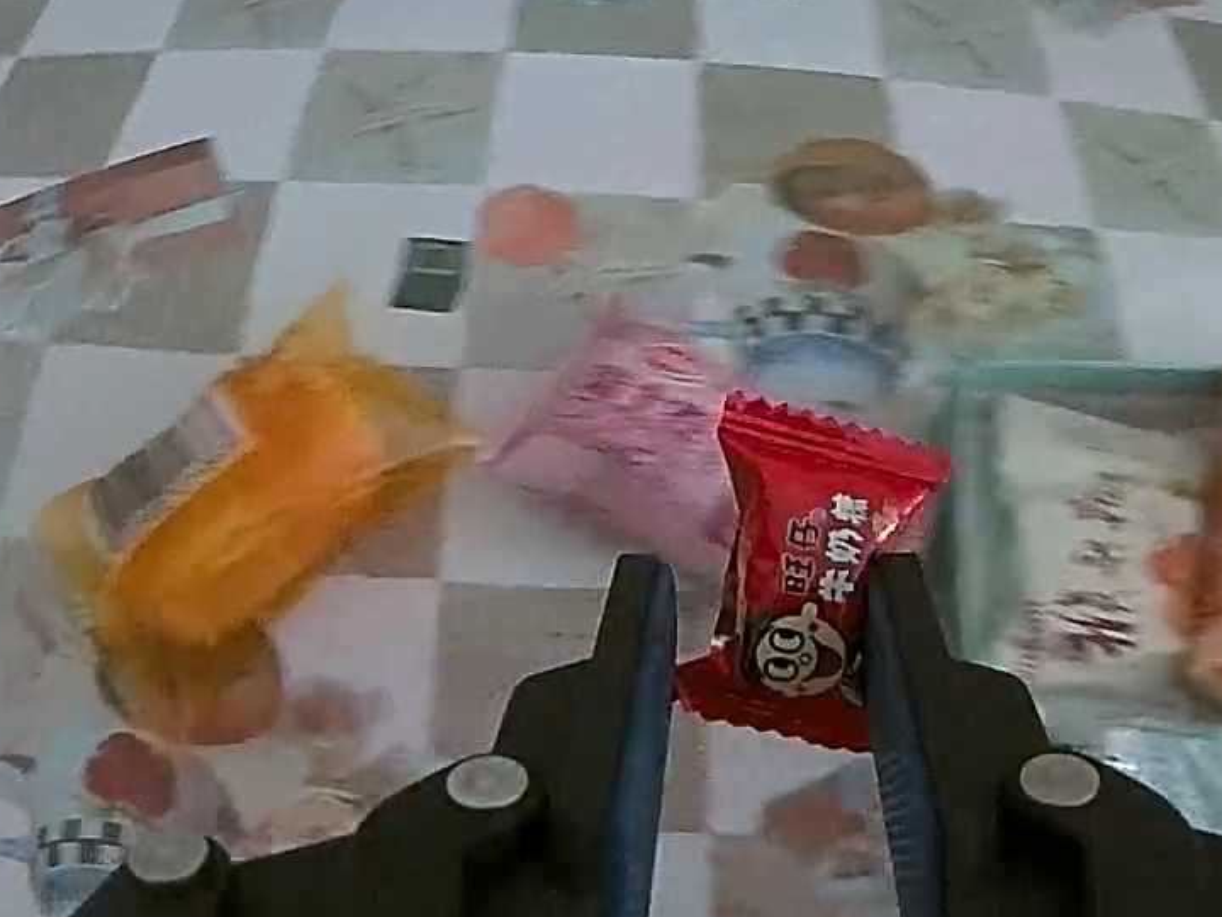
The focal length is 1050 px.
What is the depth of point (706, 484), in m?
0.24
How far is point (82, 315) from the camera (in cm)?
27.3
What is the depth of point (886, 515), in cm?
12.8
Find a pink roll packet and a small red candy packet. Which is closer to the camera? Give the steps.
Pink roll packet: pixel (613, 442), depth ≈ 24.2 cm
Small red candy packet: pixel (822, 488), depth ≈ 12.8 cm
Comparison: 12.8 < 24.2
Answer: small red candy packet
